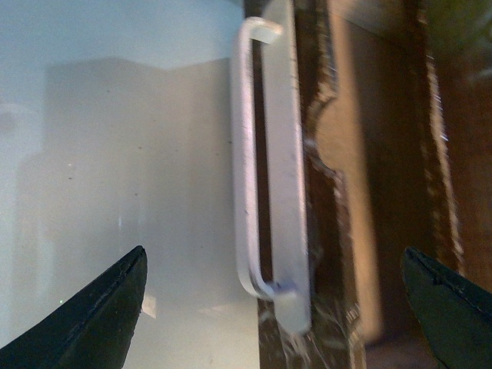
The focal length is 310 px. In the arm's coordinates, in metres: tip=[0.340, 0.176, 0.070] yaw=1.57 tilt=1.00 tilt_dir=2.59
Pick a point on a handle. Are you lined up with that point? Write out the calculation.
Handle: pixel (272, 30)
Going straight down, the gripper lands at: (88, 264)
Offset right in the image ≈ 0.044 m
Offset up in the image ≈ 0.148 m
Image right, in the arm's axes = (cos(yaw), sin(yaw)) = (cos(1.57), sin(1.57)) = (0.001, 1.000)
Image up, in the arm's axes = (-sin(yaw), cos(yaw)) = (-1.000, 0.001)
Move = offset right · image right + offset up · image up = 0.044 · (0.001, 1.000) + 0.148 · (-1.000, 0.001) = (-0.148, 0.044) m
Target = tip + move = (0.340, 0.176) + (-0.148, 0.044) = (0.192, 0.220) m
Distance to move = √((-0.148)² + 0.044²) = 0.154 m
Lined up (within 0.02 m)? 0.154 ≥ 0.02, so no
